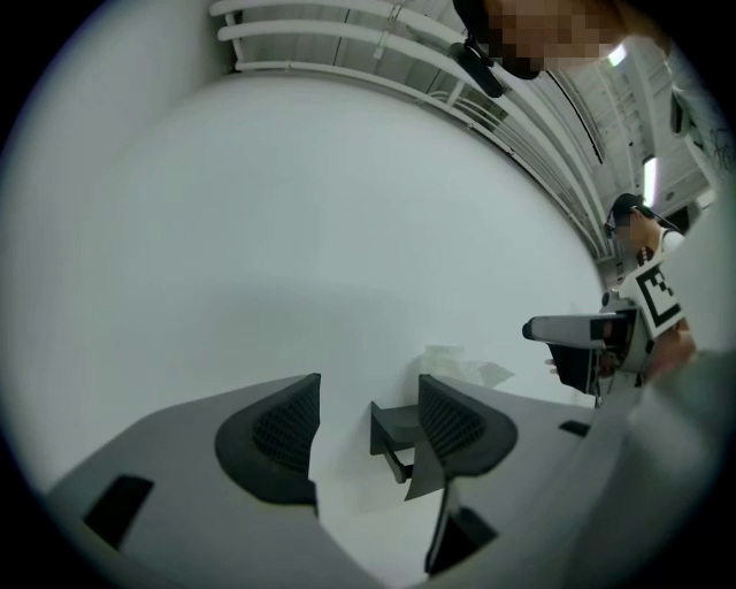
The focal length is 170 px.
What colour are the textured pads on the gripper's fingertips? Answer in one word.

Black

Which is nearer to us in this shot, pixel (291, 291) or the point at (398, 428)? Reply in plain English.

When pixel (291, 291) and the point at (398, 428) are compared by distance to the camera, the closer is the point at (398, 428).

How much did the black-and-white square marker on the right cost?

The photo doesn't show what the marker cost, so I can't tell.

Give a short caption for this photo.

Gripper view of a workspace with people nearby

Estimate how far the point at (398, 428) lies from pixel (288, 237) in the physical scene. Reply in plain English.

The 3D distance between pixel (288, 237) and the point at (398, 428) comes to 323 mm.

